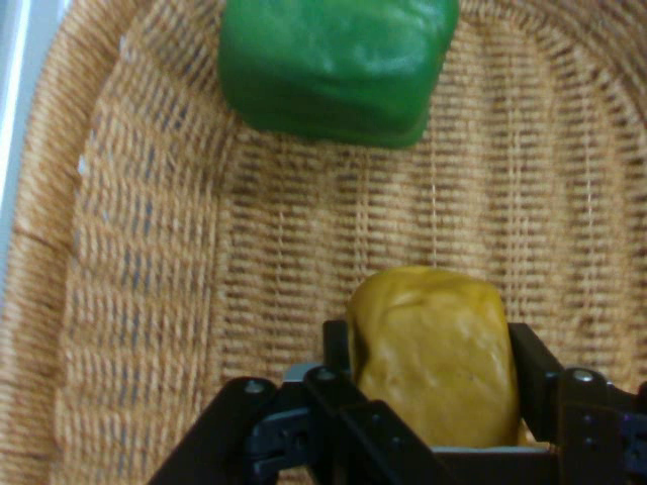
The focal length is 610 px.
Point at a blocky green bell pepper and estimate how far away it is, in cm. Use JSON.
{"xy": [334, 70], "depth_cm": 19.0}
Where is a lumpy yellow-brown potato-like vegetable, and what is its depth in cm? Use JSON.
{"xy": [430, 338], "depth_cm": 15.8}
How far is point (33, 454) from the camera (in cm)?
18.5
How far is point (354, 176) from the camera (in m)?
0.242
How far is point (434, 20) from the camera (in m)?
0.195
